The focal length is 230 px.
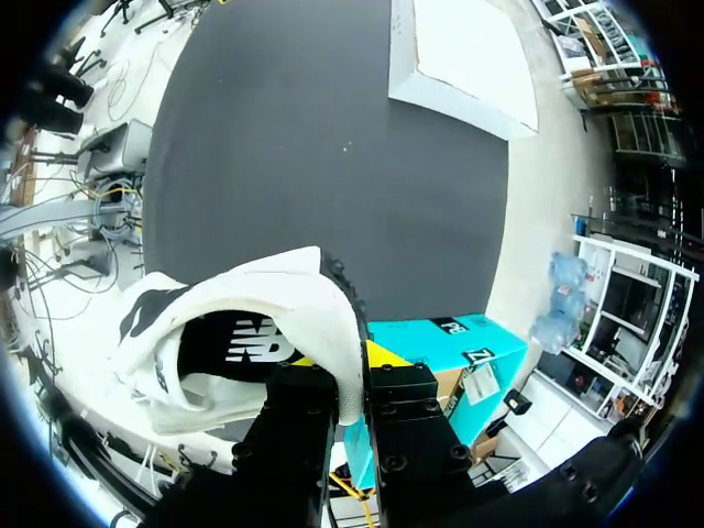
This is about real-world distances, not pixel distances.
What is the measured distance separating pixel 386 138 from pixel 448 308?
0.343 meters

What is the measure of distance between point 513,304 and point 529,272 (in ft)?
1.010

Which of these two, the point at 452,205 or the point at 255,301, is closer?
the point at 255,301

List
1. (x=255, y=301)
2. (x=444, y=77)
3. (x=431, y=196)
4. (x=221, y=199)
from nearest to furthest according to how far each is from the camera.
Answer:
(x=255, y=301), (x=444, y=77), (x=221, y=199), (x=431, y=196)

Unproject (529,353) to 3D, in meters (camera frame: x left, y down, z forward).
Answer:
(-1.941, 1.041, 1.870)

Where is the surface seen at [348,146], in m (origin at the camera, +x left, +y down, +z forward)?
(0.009, -0.174, 0.331)

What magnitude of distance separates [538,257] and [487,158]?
69.33 inches

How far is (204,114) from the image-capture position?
0.869ft

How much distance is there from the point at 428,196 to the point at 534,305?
6.870 feet

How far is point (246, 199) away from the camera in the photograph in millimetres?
316

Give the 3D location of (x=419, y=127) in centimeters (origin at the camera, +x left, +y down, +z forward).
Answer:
(-11.4, -23.0, 34.6)

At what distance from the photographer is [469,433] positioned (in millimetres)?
400

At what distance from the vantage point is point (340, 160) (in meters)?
0.334

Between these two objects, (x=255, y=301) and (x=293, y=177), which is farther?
(x=293, y=177)

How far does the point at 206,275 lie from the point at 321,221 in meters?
0.211

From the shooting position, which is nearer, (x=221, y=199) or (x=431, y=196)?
(x=221, y=199)

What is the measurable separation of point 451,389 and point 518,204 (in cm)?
149.0

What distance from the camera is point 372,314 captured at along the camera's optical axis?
403mm

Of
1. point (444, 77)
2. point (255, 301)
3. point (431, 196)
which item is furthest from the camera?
point (431, 196)

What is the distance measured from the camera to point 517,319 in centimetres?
164.3

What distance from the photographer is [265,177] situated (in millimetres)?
316

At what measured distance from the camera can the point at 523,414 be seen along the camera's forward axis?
1.722 meters

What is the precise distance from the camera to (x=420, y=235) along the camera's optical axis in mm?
391
